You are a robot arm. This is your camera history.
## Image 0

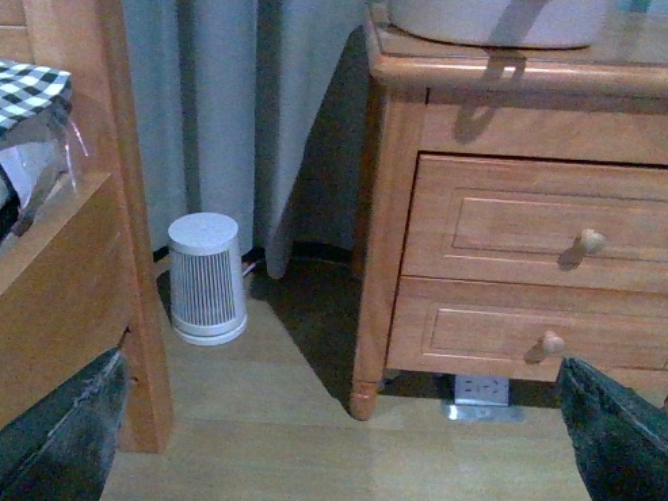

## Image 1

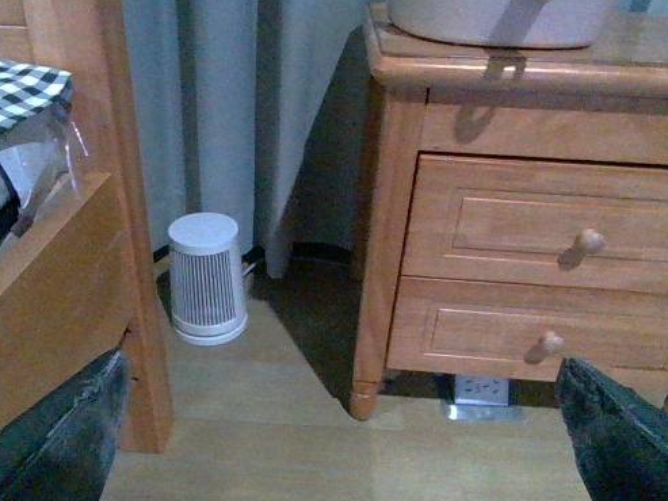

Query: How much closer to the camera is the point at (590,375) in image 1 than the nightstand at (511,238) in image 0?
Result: 510 mm
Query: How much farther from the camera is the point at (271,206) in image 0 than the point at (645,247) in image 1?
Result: 365 mm
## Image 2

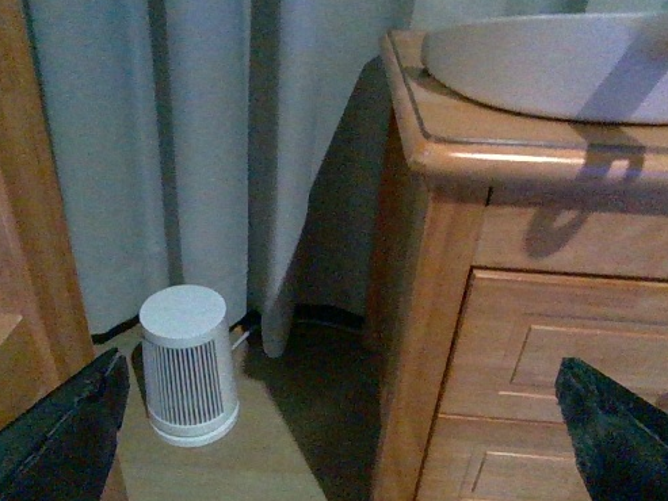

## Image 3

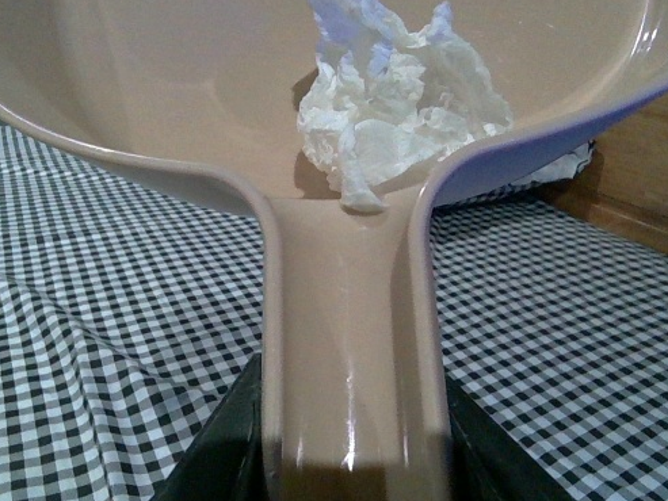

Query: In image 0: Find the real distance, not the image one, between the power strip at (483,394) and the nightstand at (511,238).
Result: 339 mm
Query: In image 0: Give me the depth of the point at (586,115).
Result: 534 mm
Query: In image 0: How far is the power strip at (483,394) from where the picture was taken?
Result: 847 mm
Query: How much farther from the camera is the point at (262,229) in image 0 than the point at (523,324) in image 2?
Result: 621 mm
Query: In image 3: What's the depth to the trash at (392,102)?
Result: 135 mm
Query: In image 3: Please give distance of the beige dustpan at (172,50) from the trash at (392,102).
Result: 90 mm
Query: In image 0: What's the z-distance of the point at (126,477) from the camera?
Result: 680 mm
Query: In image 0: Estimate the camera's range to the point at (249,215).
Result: 1002 mm
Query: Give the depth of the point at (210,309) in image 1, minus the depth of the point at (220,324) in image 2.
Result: 179 mm
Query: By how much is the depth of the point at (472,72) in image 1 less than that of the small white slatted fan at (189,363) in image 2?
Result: 185 mm
